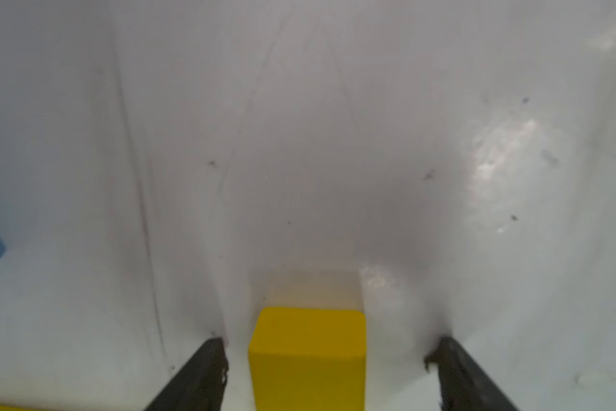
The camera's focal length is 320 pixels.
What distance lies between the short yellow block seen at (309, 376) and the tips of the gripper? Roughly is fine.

About 0.02 meters from the short yellow block seen at (309, 376).

